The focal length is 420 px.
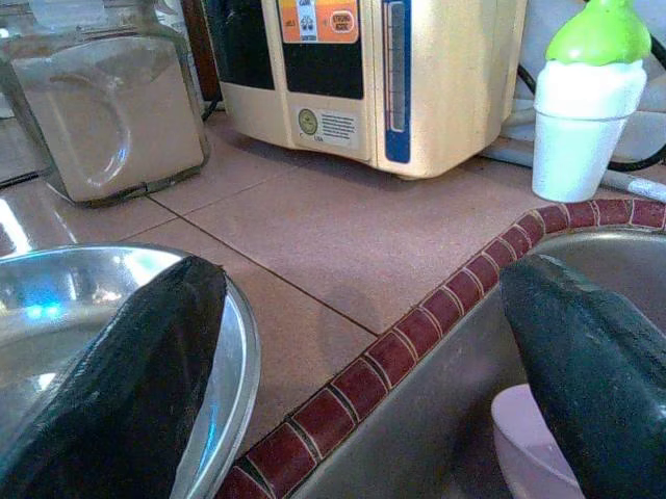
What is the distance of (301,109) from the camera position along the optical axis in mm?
299

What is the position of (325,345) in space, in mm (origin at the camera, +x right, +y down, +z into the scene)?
(-3, 43, 174)

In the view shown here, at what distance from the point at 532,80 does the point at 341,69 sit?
0.540 ft

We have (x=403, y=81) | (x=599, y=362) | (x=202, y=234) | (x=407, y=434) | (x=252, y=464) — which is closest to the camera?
(x=599, y=362)

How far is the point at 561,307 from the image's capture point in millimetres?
75

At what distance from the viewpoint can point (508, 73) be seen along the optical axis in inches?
11.61

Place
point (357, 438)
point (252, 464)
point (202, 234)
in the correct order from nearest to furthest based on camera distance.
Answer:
point (252, 464)
point (357, 438)
point (202, 234)

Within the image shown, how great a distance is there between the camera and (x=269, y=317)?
7.54 inches

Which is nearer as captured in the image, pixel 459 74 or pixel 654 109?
pixel 459 74

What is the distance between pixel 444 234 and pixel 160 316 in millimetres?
194

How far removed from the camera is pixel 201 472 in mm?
101

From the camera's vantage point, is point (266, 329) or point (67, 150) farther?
point (67, 150)

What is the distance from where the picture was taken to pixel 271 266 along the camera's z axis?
0.742 feet

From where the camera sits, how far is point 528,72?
326 millimetres

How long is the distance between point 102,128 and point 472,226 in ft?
0.82

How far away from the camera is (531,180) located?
28.8 centimetres

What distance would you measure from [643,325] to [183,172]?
318 mm

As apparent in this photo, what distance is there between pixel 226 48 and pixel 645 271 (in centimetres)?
33.3

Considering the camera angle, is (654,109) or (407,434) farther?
(654,109)

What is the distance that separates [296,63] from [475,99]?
0.12 meters

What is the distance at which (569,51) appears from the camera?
0.22m

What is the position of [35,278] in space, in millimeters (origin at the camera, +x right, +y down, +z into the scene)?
(-133, 16, 188)

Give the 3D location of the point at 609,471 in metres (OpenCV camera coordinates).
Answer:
(0.043, 0.036, 0.065)
